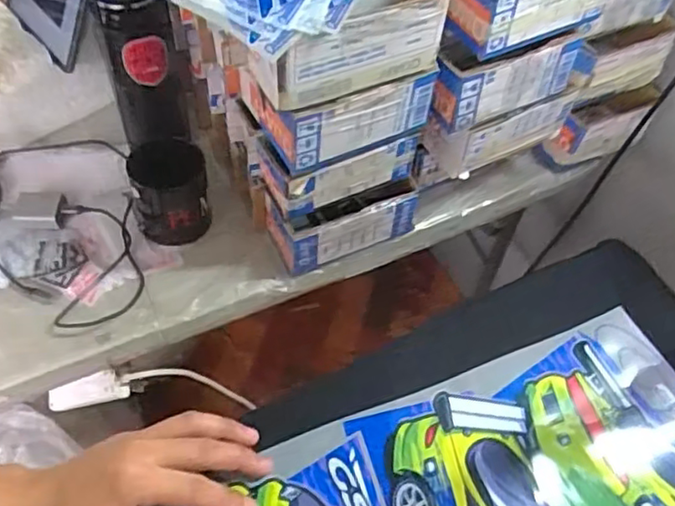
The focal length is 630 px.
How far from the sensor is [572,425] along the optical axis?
1.613 ft

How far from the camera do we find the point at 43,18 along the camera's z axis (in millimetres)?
763

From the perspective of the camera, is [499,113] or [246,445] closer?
[246,445]

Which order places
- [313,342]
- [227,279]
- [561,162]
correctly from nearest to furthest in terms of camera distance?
[227,279] → [561,162] → [313,342]

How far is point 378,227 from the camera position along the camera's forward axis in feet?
2.338

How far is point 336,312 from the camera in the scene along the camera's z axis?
1.529 meters

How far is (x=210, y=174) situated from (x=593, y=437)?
0.529 m

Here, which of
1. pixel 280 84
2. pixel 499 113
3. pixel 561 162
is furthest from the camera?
pixel 561 162

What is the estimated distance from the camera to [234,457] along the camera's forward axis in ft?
1.478

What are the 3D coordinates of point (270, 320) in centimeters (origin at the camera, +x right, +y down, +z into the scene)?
(-16.2, 16.2, 153.5)

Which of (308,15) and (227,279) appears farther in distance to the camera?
(227,279)

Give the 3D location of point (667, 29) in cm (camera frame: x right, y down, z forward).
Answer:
(40.3, -27.3, 75.3)

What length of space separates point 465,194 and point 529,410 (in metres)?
0.358

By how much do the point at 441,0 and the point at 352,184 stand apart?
219 millimetres

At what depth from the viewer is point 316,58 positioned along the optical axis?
0.480 metres

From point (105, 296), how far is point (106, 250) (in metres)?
0.063

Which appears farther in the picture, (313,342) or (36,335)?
(313,342)

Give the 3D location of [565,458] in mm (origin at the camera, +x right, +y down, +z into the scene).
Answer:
(173, 156, 477)

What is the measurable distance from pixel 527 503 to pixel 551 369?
111 millimetres

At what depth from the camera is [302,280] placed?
73.1 centimetres

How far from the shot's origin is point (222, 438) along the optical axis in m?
0.456

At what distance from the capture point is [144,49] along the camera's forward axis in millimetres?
660

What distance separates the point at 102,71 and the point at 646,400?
2.381 ft
